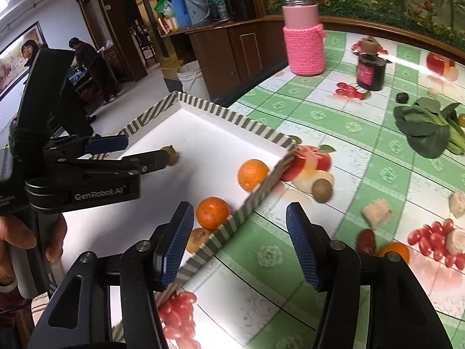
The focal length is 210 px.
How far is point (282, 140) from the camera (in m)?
0.220
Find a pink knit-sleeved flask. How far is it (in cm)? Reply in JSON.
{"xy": [304, 33], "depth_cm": 30.9}
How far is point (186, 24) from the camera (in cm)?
136.6
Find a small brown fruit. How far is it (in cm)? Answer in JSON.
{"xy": [322, 189], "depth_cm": 18.2}
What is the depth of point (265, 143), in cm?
24.1
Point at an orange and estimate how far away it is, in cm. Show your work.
Position in the image: (252, 172)
Endpoints: (239, 184), (263, 162)
Apparent span = √((263 − 239)² + (184 − 162)²) = 33 px
Actual span ≈ 3.2 cm
Distance = focal length × actual span / apparent span = 210 × 3.2 / 33 = 20.4 cm
